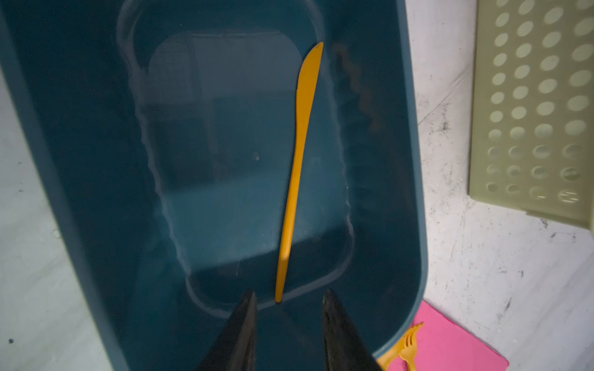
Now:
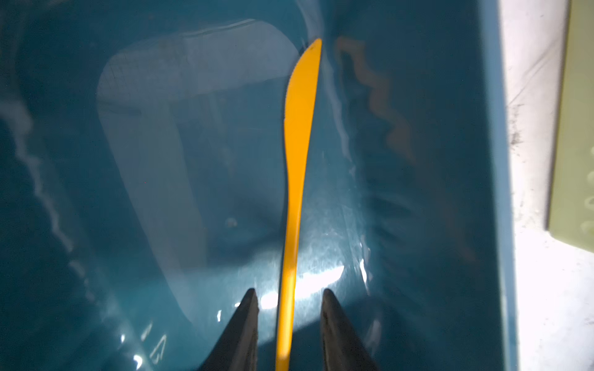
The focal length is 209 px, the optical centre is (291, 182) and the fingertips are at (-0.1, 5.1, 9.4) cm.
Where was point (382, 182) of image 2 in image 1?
[357, 132]
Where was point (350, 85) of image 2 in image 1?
[340, 73]
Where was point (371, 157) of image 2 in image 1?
[350, 117]
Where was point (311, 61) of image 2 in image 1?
[316, 55]
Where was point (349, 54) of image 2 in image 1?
[340, 53]
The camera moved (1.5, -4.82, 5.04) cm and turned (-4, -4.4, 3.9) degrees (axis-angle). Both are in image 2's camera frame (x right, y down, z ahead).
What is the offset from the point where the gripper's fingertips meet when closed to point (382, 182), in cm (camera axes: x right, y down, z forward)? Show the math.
In image 1: (357, 132)
Lens distortion: small
With the camera's turn undone = (357, 132) rotated by (4, 4.4, -3.9) degrees = (372, 109)
Shift in y = 109 - 182 = -73 px
Pixels from centre = 109 - 182 = -73 px
Depth = (focal length * move down - pixels from centre * move ahead) / shift = (209 * (-4.82) - (-73) * 5.04) / (-73) = (-1007.38 - (-367.92)) / (-73) = -639.46 / (-73) = 8.8 cm
Right of the camera = (x - centre x) * depth / focal length = (382 - 291) * 8.8 / 209 = 3.8 cm
Down from the camera = (y - centre y) * depth / focal length = (182 - 182) * 8.8 / 209 = 0.0 cm
Offset = (right, down, depth) - fingertips = (3.8, 0.0, 8.8) - (-0.1, 5.1, 9.4) = (3.9, -5.1, -0.6) cm
Between the fingers? no
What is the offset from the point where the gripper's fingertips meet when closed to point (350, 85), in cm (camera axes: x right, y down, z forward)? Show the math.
In image 1: (340, 73)
Lens distortion: small, but non-square pixels can throw off triangulation
Depth by eye ≈ 9.5 cm
Right of the camera ≈ 2.7 cm
Down from the camera ≈ -4.1 cm
Offset = (right, down, depth) - fingertips = (2.7, -4.1, 9.5) - (-0.1, 5.1, 9.4) = (2.8, -9.2, 0.1) cm
Between the fingers? no
